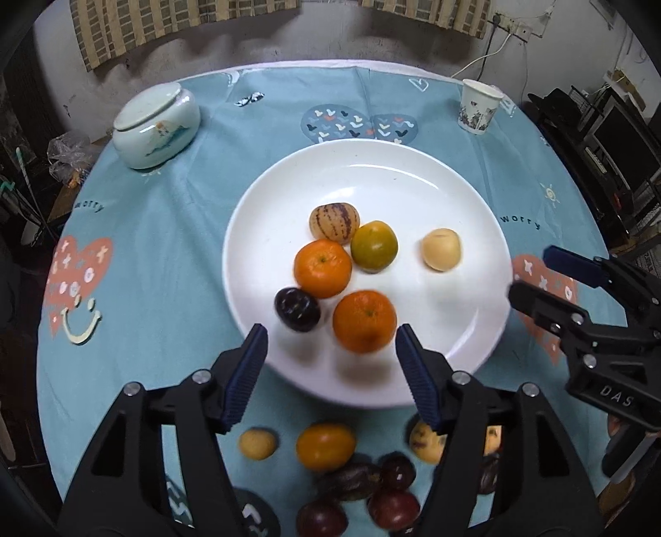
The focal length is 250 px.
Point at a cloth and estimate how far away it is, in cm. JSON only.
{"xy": [165, 231], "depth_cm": 22.5}
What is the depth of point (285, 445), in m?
0.156
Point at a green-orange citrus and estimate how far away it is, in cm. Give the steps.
Position in the image: (374, 246)
Edges: (356, 264), (392, 228)
Size in the image = √((392 − 356)² + (264 − 228)²) = 51 px
Physical size ≈ 4.0 cm
Distance from the camera = focal length × physical size / size in the image = 250 × 4.0 / 51 = 19.6 cm
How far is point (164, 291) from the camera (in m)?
0.200
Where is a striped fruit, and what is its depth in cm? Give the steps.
Position in the image: (335, 221)
Edges: (309, 215), (358, 228)
Size in the image = √((358 − 309)² + (228 − 215)²) = 51 px
Physical size ≈ 4.1 cm
Distance from the camera = focal length × physical size / size in the image = 250 × 4.1 / 51 = 20.1 cm
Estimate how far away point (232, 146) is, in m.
0.283
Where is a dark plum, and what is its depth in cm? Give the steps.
Position in the image: (298, 310)
Edges: (274, 297), (318, 321)
Size in the image = √((318 − 274)² + (321 − 297)²) = 50 px
Physical size ≈ 3.5 cm
Distance from the camera = focal length × physical size / size in the image = 250 × 3.5 / 50 = 17.5 cm
